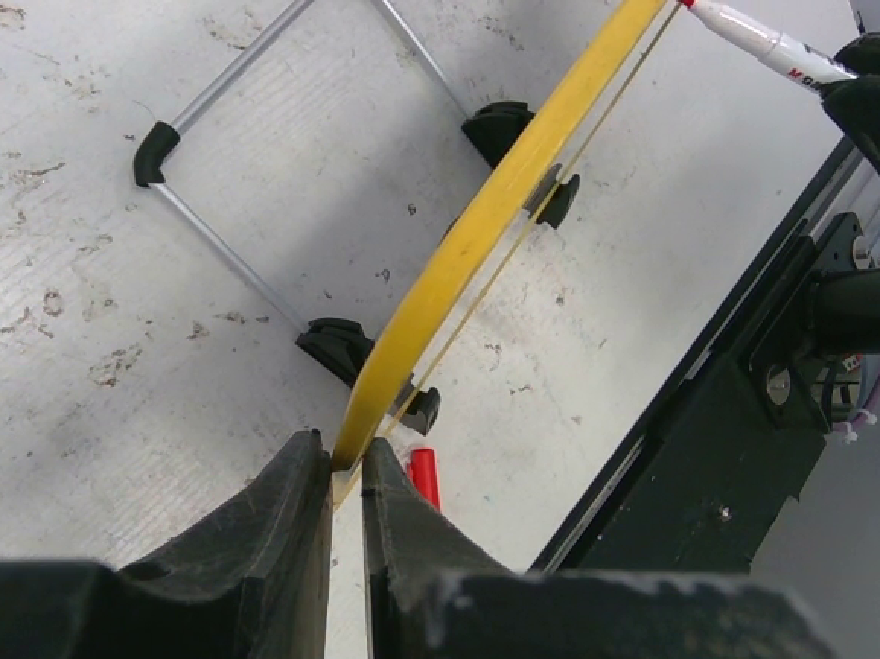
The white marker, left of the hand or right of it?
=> right
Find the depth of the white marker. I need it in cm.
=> 20.7
